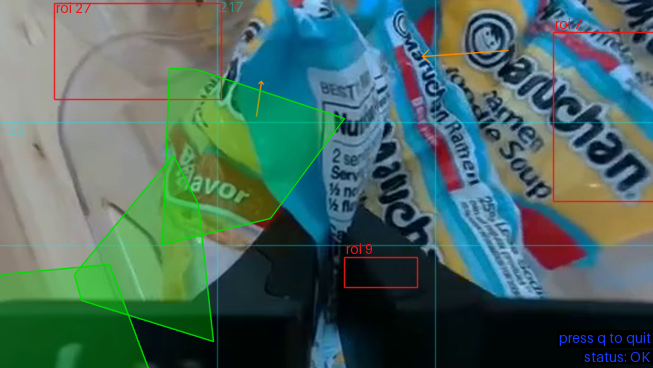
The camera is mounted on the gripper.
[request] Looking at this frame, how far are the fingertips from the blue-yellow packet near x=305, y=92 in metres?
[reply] 0.037 metres.
